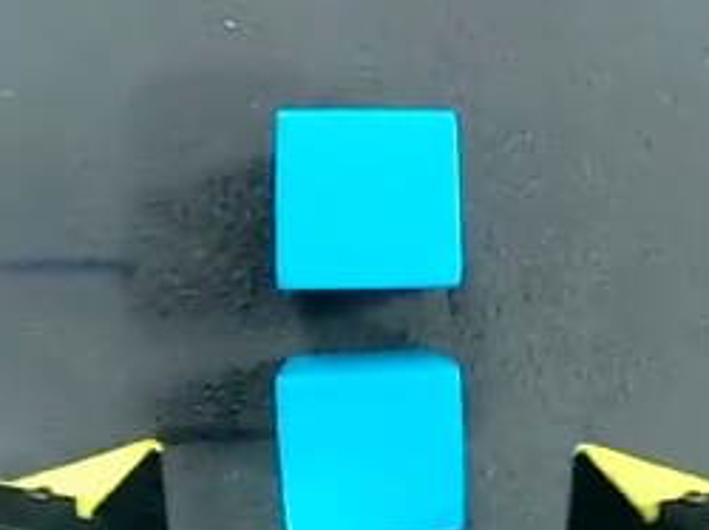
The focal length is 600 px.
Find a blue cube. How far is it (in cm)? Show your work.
Position in the image: (367, 420)
Edge pixels: (278, 451), (465, 443)
Apparent span = √((465 - 278)² + (451 - 443)²) = 187 px
Physical span ≈ 3.1 cm
Distance from the camera = focal length · physical span / apparent span = 600 · 3.1 / 187 = 9.9 cm
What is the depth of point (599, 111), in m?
0.131
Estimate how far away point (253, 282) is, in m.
0.124
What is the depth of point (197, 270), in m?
0.123
